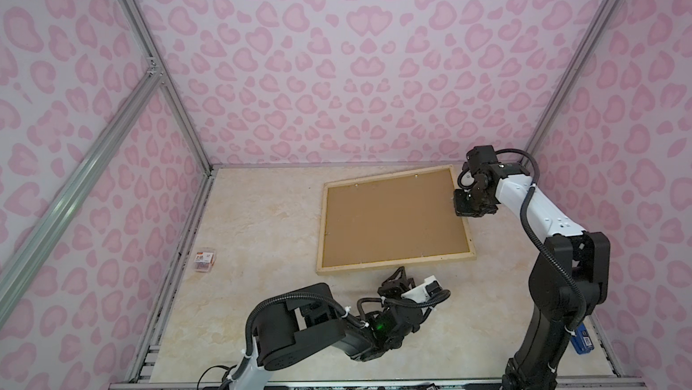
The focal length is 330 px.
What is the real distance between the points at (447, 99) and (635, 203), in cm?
56.0
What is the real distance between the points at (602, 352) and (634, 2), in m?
0.850
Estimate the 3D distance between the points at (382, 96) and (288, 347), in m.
0.809
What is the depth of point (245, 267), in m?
0.973
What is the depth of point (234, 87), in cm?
102.4
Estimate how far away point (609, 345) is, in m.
0.876
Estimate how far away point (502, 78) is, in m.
1.010
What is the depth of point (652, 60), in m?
0.746
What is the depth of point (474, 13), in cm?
87.3
